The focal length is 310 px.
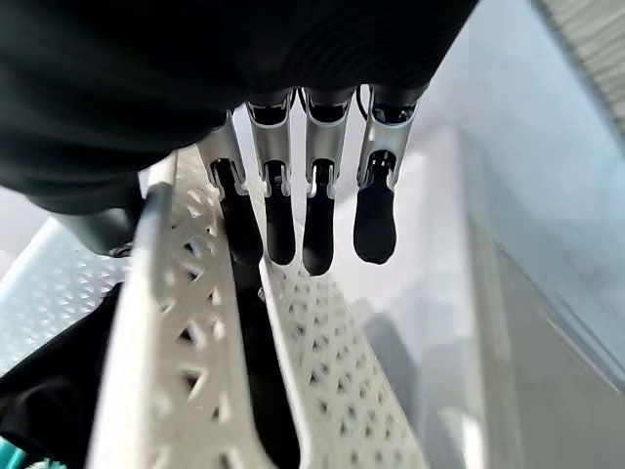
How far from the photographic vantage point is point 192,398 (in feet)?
0.22

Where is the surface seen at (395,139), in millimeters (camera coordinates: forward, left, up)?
(99, -32, 34)

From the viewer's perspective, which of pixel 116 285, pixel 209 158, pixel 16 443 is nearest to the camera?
pixel 209 158

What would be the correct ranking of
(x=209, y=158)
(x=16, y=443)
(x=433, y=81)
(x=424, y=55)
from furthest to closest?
1. (x=433, y=81)
2. (x=16, y=443)
3. (x=209, y=158)
4. (x=424, y=55)

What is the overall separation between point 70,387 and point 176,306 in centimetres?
10.0

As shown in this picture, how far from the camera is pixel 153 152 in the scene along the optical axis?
0.06m

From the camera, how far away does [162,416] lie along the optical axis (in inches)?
2.39

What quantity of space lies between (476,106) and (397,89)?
16.93 inches

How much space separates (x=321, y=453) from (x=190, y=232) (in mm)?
87

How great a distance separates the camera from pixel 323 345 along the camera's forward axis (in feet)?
0.45

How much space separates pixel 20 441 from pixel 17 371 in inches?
1.12

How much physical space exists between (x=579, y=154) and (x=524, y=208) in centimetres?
9.3

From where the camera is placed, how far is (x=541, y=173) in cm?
43.6

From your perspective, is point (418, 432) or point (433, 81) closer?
point (418, 432)

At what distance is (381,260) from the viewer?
113 mm

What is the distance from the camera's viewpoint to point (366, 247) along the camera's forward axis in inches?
4.36

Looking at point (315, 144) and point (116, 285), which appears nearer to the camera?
point (315, 144)

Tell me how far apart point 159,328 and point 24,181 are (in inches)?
1.59

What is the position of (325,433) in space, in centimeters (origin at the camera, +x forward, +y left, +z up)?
(11.2, -1.1, -6.8)

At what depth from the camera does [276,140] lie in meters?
0.11

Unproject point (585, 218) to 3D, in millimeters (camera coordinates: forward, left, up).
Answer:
(451, -424, 42)

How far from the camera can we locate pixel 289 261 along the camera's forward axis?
13.8cm

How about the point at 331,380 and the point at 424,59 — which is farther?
the point at 331,380
